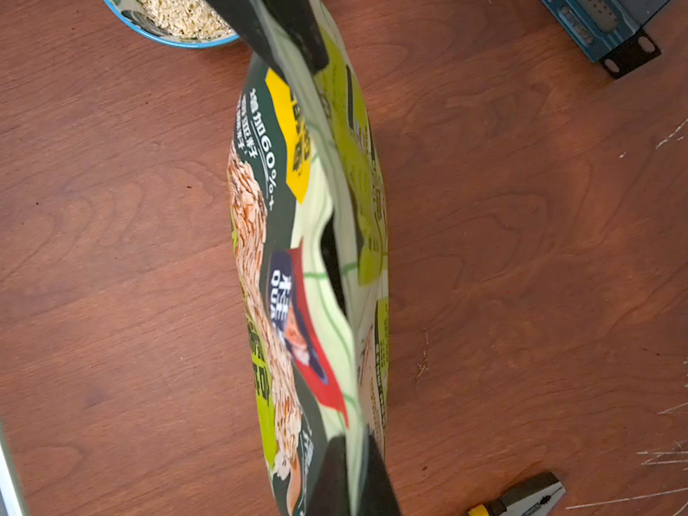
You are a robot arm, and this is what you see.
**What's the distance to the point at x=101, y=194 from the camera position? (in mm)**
282 millimetres.

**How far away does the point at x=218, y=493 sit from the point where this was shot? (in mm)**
Maybe 290 millimetres.

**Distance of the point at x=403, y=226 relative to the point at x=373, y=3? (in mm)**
Best guess: 153 millimetres.

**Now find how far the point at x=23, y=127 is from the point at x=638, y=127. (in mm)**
Close to 442 millimetres.

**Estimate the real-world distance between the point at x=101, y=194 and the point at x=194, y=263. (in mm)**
Looks like 77 millimetres.

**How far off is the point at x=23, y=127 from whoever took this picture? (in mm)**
Roughly 280 millimetres from the viewpoint.

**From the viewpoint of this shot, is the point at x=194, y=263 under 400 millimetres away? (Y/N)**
Y

